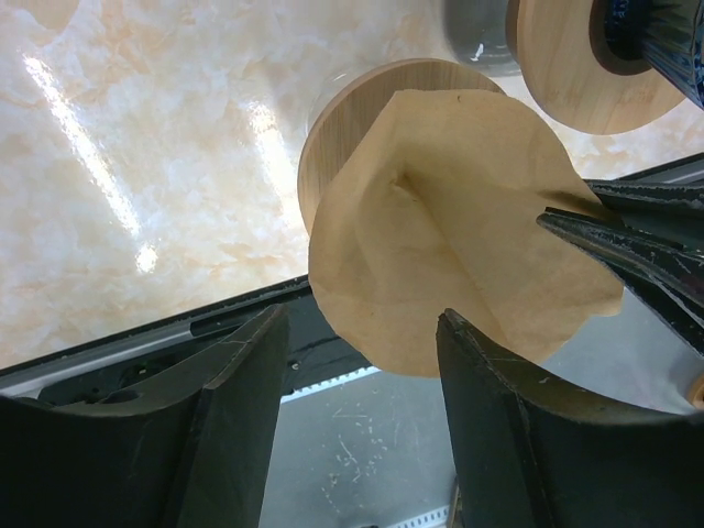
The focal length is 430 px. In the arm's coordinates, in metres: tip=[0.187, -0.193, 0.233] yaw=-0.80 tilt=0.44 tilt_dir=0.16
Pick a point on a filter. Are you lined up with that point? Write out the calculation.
Filter: pixel (462, 243)
Spot straight below the gripper: (353, 304)
Error right in the image ≈ 0.057 m
Error up in the image ≈ 0.004 m
Image right, in the arm's axes = (cos(yaw), sin(yaw)) = (cos(-0.80), sin(-0.80)) = (0.697, -0.717)
Image up, in the arm's axes = (-sin(yaw), cos(yaw)) = (0.717, 0.697)
Move = error right × image right + error up × image up = 0.057 × (0.697, -0.717) + 0.004 × (0.717, 0.697) = (0.043, -0.038) m
Target = tip + move = (0.187, -0.193) + (0.043, -0.038) = (0.230, -0.231) m
Distance to move = √(0.043² + (-0.038)²) = 0.057 m
Lined up (within 0.02 m)? 0.057 ≥ 0.02, so no
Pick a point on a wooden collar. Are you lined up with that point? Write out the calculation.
Wooden collar: pixel (342, 132)
Spot straight below the gripper: (353, 304)
Error right in the image ≈ 0.011 m (as if seen from straight overhead; perspective puts the point's pixel left of the landing spot)
Error up in the image ≈ 0.048 m
Image right, in the arm's axes = (cos(yaw), sin(yaw)) = (cos(-0.80), sin(-0.80)) = (0.697, -0.717)
Image up, in the arm's axes = (-sin(yaw), cos(yaw)) = (0.717, 0.697)
Move = error right × image right + error up × image up = 0.011 × (0.697, -0.717) + 0.048 × (0.717, 0.697) = (0.042, 0.026) m
Target = tip + move = (0.187, -0.193) + (0.042, 0.026) = (0.229, -0.167) m
Distance to move = √(0.042² + 0.026²) = 0.049 m
Lined up (within 0.02 m)? 0.049 ≥ 0.02, so no
